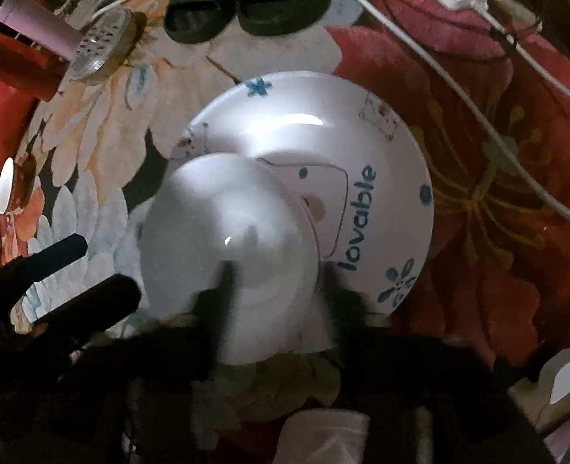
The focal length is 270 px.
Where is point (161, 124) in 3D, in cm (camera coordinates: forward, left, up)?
(25.5, 13.5, 11.6)

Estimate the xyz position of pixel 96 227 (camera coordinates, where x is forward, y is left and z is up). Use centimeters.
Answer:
(27.4, 23.3, 0.0)

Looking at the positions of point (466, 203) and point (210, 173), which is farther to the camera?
point (466, 203)

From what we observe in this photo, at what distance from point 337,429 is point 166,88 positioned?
379 millimetres

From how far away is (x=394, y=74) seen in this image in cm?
20.2

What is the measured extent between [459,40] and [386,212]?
0.720 feet

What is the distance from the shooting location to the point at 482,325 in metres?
0.179

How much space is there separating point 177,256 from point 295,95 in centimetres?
13.4

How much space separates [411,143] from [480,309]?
158 millimetres

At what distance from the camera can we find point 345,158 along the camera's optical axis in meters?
0.178

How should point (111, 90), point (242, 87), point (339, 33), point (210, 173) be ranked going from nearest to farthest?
point (210, 173) → point (242, 87) → point (339, 33) → point (111, 90)

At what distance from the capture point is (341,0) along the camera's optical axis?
0.212m

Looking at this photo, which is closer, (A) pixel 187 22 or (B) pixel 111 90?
(A) pixel 187 22

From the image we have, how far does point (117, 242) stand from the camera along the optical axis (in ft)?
0.868

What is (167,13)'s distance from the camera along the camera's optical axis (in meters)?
0.236

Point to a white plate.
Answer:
(366, 137)

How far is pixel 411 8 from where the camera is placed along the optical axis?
194 mm

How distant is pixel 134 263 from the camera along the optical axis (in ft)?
0.847

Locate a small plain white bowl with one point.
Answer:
[231, 242]
